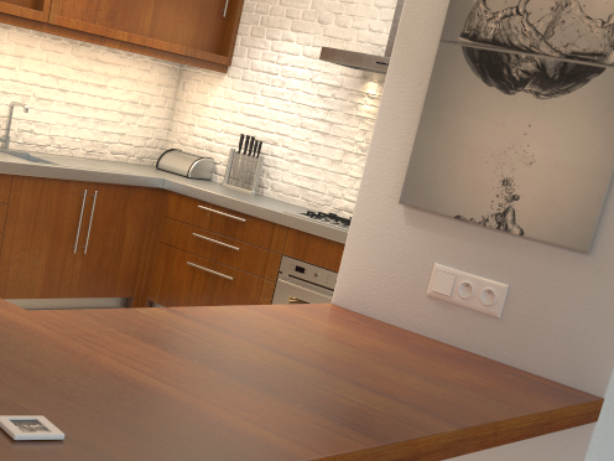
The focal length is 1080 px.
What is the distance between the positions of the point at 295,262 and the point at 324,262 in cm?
21

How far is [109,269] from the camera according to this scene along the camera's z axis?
6.97 m

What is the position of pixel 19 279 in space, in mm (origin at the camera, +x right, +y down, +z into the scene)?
(-1728, 286, 6373)

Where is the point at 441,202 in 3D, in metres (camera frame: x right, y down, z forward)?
(0.42, -0.08, 3.56)

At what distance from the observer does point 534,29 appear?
3411 mm

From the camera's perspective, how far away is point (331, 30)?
7.20 m

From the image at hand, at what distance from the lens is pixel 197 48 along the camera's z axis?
24.5 feet

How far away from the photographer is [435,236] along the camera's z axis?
11.8ft

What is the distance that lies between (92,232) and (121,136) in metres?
1.08

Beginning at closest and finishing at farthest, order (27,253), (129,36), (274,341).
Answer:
(274,341) < (27,253) < (129,36)

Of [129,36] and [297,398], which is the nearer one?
[297,398]

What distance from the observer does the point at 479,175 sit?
349 centimetres

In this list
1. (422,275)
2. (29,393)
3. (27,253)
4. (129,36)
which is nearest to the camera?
(29,393)

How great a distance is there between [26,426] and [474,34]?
2.18 m

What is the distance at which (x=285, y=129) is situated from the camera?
738 centimetres

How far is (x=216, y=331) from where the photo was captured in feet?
9.69

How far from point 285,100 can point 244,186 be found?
2.05ft

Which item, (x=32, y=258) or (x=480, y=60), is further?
(x=32, y=258)

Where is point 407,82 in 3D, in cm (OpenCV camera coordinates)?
(32, -48, 368)

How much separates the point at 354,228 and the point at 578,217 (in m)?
0.79

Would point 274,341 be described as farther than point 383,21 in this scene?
No

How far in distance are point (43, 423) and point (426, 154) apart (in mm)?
2022

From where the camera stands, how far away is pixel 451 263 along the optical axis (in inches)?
140
